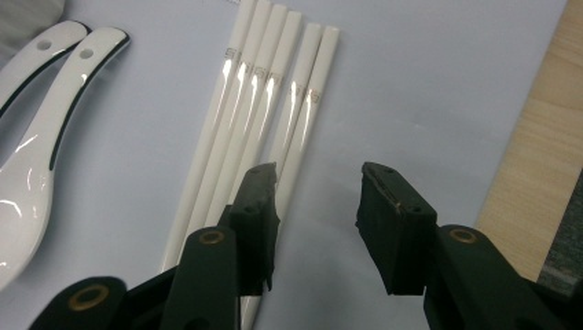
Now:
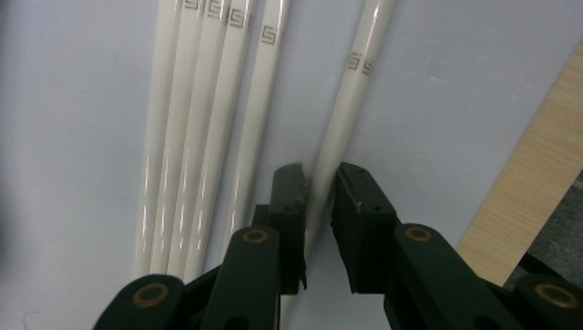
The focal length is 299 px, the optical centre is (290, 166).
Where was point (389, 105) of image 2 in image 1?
[385, 143]
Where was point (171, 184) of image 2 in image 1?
[204, 197]
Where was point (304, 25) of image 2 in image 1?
[320, 85]
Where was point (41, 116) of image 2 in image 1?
[115, 141]
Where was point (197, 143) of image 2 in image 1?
[231, 164]
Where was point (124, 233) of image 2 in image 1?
[154, 242]
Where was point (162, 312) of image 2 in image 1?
on the gripper
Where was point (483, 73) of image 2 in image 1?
[456, 123]
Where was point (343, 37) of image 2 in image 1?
[347, 95]
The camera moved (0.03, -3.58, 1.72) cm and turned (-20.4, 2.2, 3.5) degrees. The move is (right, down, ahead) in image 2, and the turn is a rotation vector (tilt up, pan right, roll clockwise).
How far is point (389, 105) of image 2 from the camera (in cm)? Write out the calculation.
Match in image 1: (385, 143)
Lens distortion: small
With the camera's turn undone = (385, 143) rotated by (20.4, -2.2, -3.5) degrees = (376, 23)
Shift in y = 23 − 105 = -82 px
Pixels from centre = 23 − 166 = -143 px
Depth = (focal length × move down − pixels from centre × move ahead) ÷ shift = (299 × (-3.58) − (-143) × 1.72) ÷ (-82) = (-1070.42 − (-245.96)) ÷ (-82) = -824.46 ÷ (-82) = 10.1 cm
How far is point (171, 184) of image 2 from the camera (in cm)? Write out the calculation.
Match in image 1: (204, 197)
Lens distortion: small
With the camera's turn undone = (204, 197) rotated by (20.4, -2.2, -3.5) degrees = (188, 94)
Shift in y = 94 − 184 = -90 px
Pixels from centre = 94 − 166 = -72 px
Depth = (focal length × move down − pixels from centre × move ahead) ÷ shift = (299 × (-3.58) − (-72) × 1.72) ÷ (-90) = (-1070.42 − (-123.84)) ÷ (-90) = -946.58 ÷ (-90) = 10.5 cm
